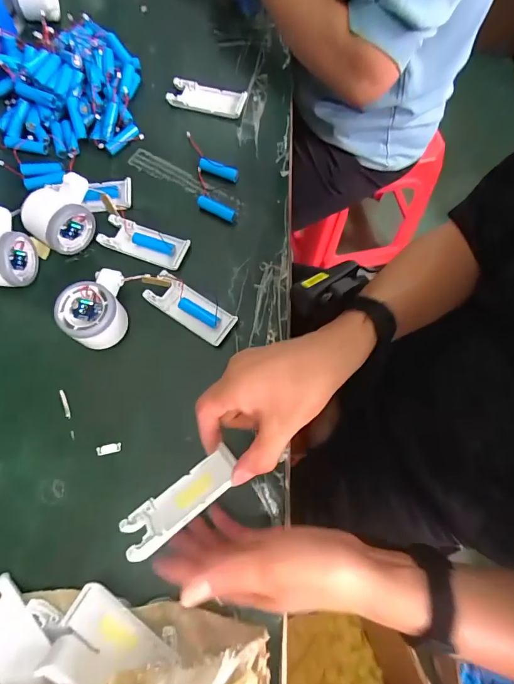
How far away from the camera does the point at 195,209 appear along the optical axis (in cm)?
47.4

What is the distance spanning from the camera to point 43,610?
1.063ft

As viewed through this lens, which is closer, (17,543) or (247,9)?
(17,543)

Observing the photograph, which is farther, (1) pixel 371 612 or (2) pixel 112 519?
(2) pixel 112 519

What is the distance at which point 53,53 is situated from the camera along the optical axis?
1.660 feet

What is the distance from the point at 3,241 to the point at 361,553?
44.7 centimetres

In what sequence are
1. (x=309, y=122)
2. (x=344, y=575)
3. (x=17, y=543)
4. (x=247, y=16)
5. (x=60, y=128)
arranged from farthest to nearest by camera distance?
(x=309, y=122), (x=247, y=16), (x=60, y=128), (x=17, y=543), (x=344, y=575)

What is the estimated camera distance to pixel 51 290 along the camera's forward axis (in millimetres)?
434

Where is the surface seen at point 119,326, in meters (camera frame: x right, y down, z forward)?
(-0.150, -0.017, 0.414)

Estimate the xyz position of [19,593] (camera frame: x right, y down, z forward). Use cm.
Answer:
(-20.9, 22.1, 33.4)

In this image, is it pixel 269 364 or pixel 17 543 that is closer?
pixel 269 364

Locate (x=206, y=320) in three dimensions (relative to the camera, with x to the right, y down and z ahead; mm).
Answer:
(-55, -23, 409)

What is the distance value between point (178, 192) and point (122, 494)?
360 mm

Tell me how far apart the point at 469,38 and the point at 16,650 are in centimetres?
88.8

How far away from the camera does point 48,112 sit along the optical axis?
1.627ft

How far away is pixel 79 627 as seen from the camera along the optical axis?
32.0cm

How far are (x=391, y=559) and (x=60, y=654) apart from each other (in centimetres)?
27.4

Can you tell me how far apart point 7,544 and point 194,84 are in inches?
23.34

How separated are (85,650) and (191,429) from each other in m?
0.20

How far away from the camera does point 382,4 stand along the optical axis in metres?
0.41

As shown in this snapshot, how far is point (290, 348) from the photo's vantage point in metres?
0.30

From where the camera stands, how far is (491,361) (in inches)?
13.39

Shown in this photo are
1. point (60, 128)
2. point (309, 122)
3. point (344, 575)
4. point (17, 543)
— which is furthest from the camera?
point (309, 122)
